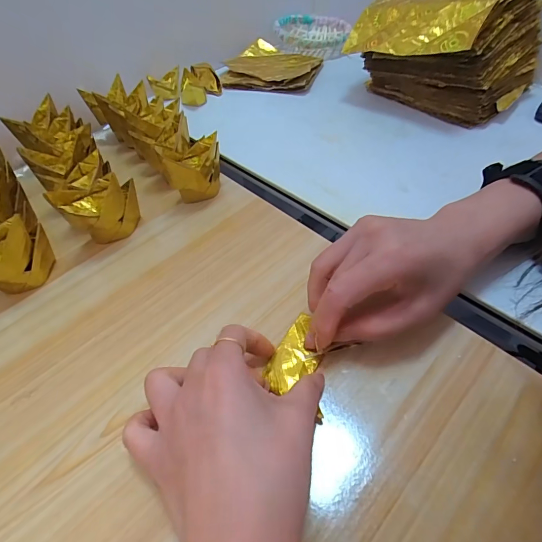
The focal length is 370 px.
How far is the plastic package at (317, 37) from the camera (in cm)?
63.1
